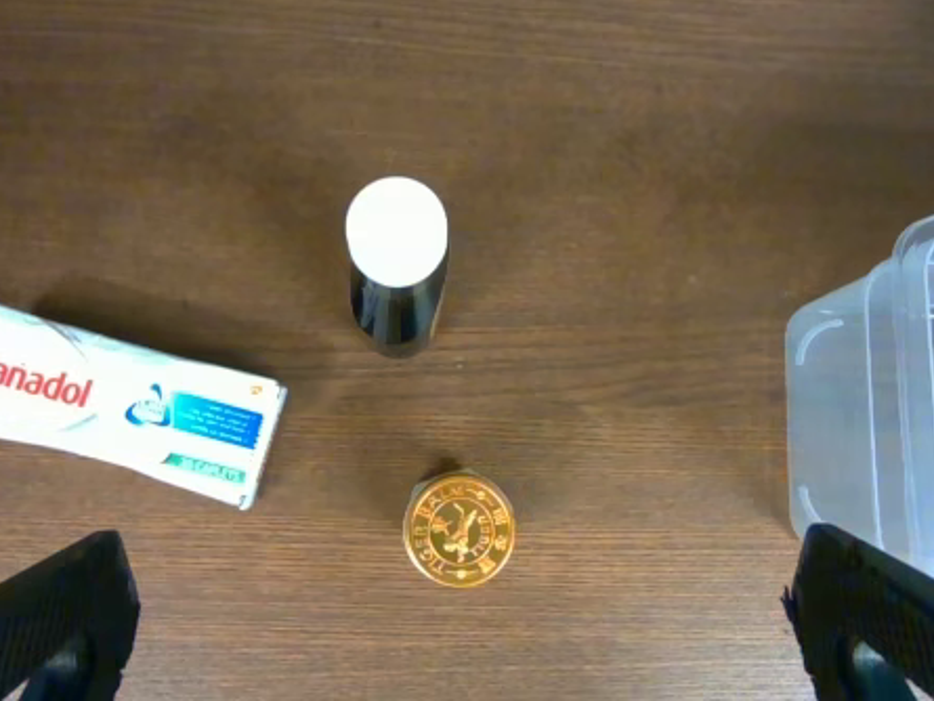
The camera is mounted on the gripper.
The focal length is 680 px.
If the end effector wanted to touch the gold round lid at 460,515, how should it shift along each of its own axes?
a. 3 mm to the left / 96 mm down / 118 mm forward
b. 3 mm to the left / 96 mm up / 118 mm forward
a
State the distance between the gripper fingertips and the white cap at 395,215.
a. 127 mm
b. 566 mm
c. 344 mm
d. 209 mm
a
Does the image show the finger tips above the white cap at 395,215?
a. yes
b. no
b
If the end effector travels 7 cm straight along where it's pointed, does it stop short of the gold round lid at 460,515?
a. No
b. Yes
b
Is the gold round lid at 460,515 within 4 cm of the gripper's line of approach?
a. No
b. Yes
a
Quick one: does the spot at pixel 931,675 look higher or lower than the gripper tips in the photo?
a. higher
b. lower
b
